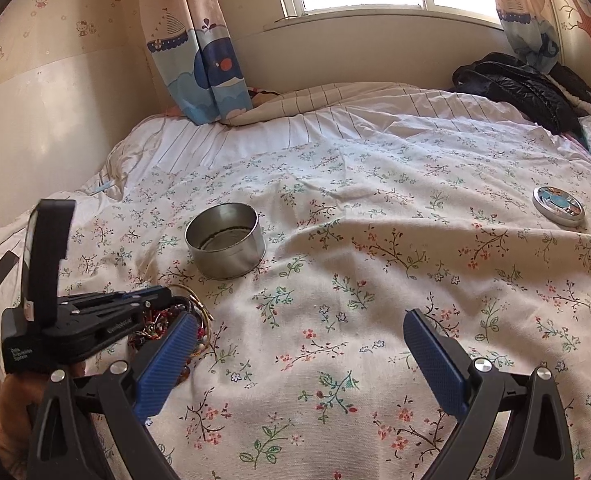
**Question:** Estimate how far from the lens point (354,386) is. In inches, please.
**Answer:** 5.8 in

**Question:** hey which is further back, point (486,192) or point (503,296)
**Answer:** point (486,192)

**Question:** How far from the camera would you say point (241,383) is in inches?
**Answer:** 6.8 in

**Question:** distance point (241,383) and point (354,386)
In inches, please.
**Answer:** 3.4 in

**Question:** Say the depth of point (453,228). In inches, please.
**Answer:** 8.8 in

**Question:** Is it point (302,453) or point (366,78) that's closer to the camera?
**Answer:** point (302,453)

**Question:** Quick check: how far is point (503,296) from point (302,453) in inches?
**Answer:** 8.3 in

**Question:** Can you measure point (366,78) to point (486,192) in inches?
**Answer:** 35.6 in

